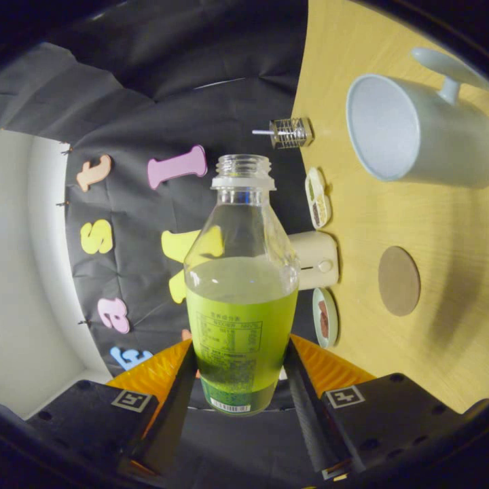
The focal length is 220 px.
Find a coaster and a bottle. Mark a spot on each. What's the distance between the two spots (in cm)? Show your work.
Coaster: pixel (399, 280), depth ≈ 24.5 cm
Bottle: pixel (241, 292), depth ≈ 8.0 cm
Difference across the image ≈ 22.3 cm
Depth difference = 24.5 − 8.0 = 16.5 cm
Distance = √(difference across the image² + depth difference²) = √(22.3² + 16.5²) = 27.7 cm
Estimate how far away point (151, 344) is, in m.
0.958
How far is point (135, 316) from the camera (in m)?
0.957
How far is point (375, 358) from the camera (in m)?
0.304
